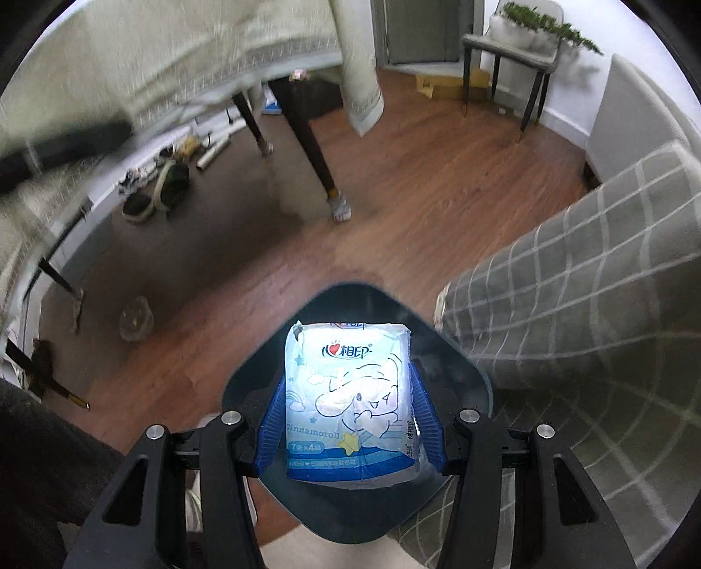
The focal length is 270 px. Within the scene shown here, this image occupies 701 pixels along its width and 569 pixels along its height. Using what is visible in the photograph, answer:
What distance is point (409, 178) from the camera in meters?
0.79

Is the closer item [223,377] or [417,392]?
[417,392]

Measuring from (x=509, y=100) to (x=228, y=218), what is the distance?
1.62 meters

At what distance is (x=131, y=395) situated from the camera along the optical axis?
531mm

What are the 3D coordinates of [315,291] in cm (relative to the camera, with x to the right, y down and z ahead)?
(-7.9, -0.8, 62.4)

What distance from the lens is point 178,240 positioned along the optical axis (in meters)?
0.78

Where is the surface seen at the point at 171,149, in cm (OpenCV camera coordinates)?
(-90.6, -74.4, 99.4)

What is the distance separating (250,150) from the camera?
1.00 meters

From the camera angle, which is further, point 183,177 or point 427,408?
point 183,177

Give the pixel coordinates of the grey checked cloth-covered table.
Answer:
(592, 307)

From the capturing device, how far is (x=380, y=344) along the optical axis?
11.2 centimetres

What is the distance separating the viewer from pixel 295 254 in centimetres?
68.3

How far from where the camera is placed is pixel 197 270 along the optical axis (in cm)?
70.0

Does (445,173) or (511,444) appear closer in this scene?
(511,444)

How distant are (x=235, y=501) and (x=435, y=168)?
3.136ft

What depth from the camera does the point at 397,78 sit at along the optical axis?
1364 mm

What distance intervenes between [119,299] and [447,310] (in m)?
1.01

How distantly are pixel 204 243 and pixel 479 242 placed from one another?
0.81 meters
